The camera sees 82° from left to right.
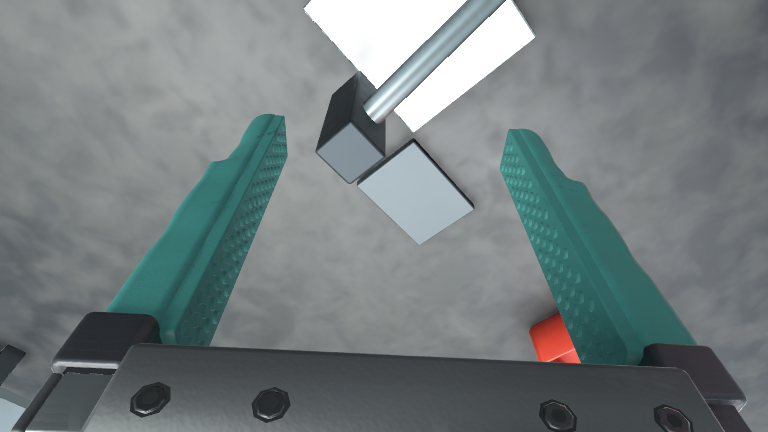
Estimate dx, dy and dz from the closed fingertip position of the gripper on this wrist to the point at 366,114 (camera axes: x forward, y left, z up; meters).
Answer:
(0.087, 0.014, 0.030)

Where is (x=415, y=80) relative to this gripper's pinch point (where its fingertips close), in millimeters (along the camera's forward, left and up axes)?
(87, -14, 50)

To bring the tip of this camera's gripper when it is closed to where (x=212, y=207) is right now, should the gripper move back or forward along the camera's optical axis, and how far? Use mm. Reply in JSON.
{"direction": "back", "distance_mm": 58}

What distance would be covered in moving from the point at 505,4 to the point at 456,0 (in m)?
0.036

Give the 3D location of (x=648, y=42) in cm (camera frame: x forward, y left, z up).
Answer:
(34.9, -20.9, 13.7)

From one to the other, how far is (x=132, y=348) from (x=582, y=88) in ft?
1.276

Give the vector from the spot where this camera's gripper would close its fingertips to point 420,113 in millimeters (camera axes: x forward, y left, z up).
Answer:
(202, -26, 58)

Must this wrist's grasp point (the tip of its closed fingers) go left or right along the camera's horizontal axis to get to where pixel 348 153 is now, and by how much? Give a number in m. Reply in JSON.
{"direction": "left", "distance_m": 0.023}

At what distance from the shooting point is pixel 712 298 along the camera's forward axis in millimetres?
507

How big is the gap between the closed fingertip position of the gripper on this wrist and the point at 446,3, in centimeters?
20.4

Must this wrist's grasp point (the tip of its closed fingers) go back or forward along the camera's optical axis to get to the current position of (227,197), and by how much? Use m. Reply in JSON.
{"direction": "back", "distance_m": 0.053}

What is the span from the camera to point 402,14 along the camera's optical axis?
1.066 feet

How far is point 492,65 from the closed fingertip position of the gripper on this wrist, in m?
0.216

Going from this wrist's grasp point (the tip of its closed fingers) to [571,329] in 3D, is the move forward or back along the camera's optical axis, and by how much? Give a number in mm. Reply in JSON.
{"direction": "back", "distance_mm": 63}

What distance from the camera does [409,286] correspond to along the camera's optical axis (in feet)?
1.637

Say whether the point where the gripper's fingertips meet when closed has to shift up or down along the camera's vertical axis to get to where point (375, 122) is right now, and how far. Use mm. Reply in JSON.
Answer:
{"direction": "up", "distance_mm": 27}

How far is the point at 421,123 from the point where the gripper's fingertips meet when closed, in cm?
21.5

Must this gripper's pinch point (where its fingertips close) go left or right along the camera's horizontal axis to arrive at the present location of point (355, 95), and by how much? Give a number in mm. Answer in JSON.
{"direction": "left", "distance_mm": 21}

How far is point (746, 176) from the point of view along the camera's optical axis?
16.42 inches

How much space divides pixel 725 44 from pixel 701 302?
301 millimetres
